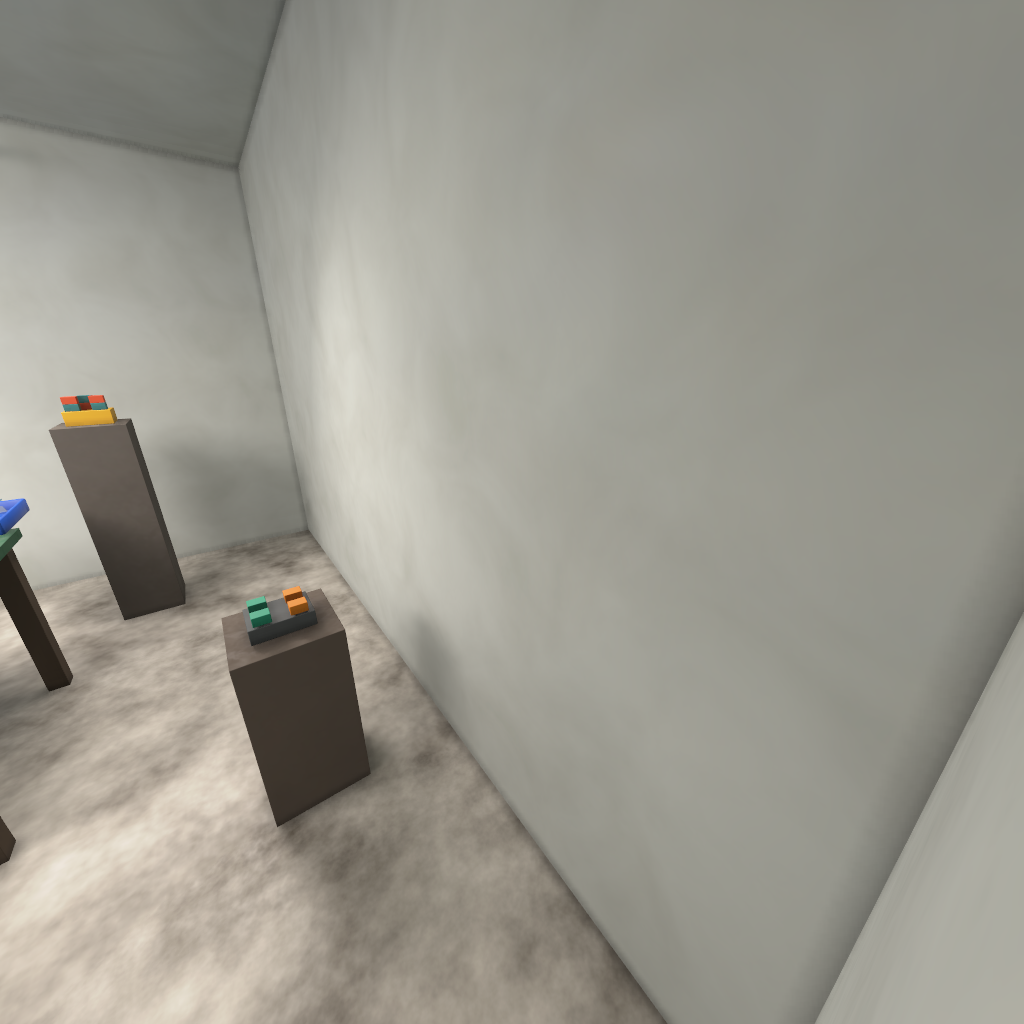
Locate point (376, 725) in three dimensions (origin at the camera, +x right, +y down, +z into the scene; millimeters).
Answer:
(-549, 864, 1674)

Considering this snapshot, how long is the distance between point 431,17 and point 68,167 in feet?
9.336

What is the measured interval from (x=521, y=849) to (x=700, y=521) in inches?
48.24

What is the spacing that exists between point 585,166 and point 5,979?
2.147m

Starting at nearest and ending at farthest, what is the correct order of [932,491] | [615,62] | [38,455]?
[932,491] < [615,62] < [38,455]

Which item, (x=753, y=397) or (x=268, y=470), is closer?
(x=753, y=397)

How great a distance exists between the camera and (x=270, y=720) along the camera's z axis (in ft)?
3.934

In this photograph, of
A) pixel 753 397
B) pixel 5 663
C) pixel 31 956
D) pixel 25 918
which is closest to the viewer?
pixel 753 397

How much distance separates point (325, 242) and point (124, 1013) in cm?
231.9

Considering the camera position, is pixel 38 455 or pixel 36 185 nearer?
pixel 36 185

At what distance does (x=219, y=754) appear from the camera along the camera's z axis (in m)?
1.555

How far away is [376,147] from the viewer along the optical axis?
113.3 centimetres

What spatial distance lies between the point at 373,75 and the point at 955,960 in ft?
5.353

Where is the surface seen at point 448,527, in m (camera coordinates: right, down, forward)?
(-0.198, 0.048, 1.286)

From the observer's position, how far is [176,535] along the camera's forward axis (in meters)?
3.032

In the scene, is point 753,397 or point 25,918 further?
point 25,918

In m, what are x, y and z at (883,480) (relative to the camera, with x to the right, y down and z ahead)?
(0.380, -0.032, 0.423)

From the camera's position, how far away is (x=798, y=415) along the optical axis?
1.543 ft

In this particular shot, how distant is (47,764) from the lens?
1521 millimetres

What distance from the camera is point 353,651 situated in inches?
82.48

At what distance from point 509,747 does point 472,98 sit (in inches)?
62.64

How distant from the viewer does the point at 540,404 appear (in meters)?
0.819

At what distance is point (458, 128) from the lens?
0.839 m
